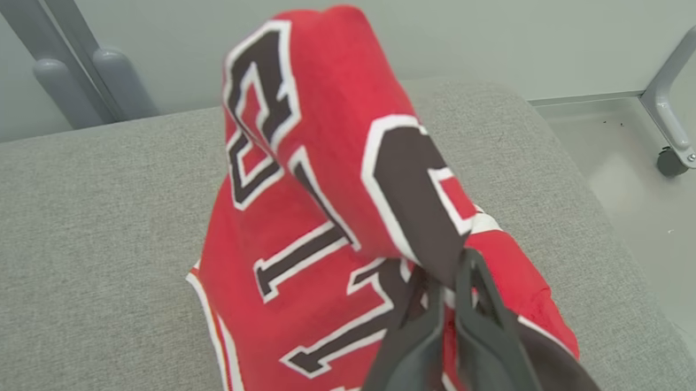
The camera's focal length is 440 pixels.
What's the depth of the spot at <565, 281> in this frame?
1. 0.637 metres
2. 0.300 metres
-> 2
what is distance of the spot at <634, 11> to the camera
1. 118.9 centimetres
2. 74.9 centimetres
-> 2
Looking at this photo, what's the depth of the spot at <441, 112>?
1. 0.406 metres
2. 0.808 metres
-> 1
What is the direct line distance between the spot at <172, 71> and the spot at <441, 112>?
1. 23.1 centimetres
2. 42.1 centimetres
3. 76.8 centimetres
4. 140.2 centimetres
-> 2
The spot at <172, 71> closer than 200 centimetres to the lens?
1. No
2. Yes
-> 2
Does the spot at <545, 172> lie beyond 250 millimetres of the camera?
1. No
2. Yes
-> 2
